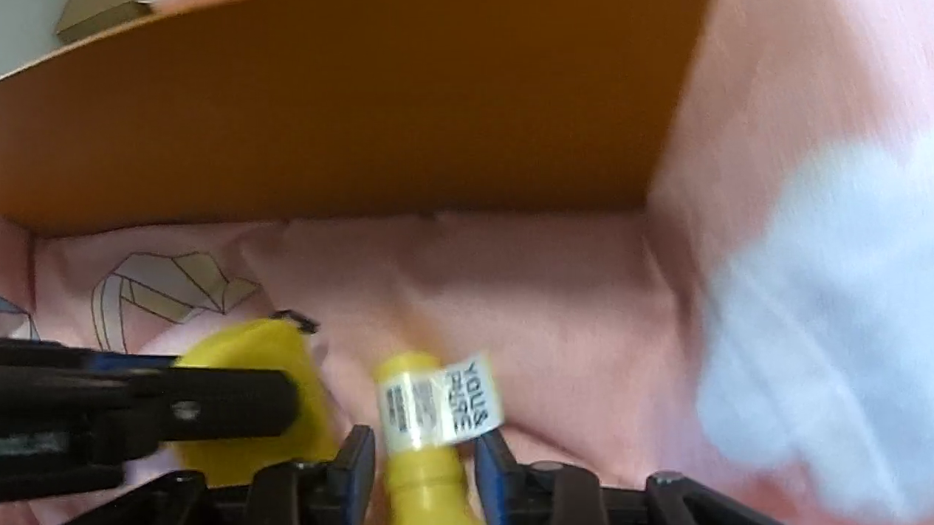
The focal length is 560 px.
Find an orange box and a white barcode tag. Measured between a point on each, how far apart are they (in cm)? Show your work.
Orange box: pixel (521, 79), depth: about 12.9 cm
White barcode tag: pixel (447, 405), depth: about 16.4 cm
Gap in the image plane: about 8.8 cm
Depth gap = 16.4 - 12.9 = 3.5 cm
Total distance = sqrt(gap in the image plane^2 + depth gap^2) = sqrt(8.8^2 + 3.5^2) = 9.5 cm
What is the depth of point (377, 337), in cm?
18.7
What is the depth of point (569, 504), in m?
0.08
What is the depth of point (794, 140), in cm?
11.2
